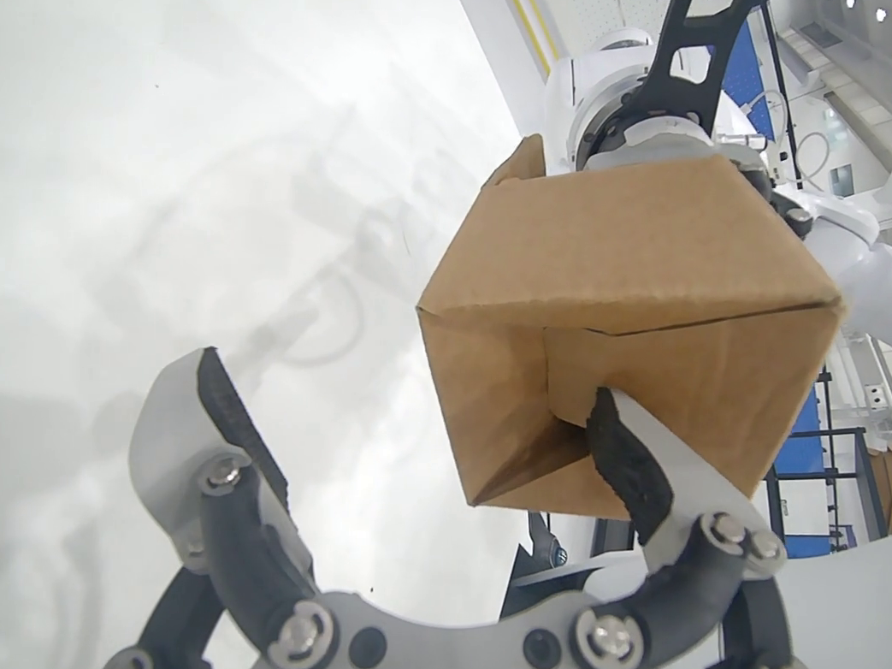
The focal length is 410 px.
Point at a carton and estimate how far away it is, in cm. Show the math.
Pixel: (660, 282)
Edge pixels: (418, 311), (825, 354)
Apparent span = √((825 - 418)² + (354 - 311)²) = 409 px
Physical span ≈ 8.2 cm
Distance from the camera = focal length · physical span / apparent span = 410 · 8.2 / 409 = 8.2 cm
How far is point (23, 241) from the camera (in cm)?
15.6
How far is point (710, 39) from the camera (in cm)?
17.3
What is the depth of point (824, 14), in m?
4.48
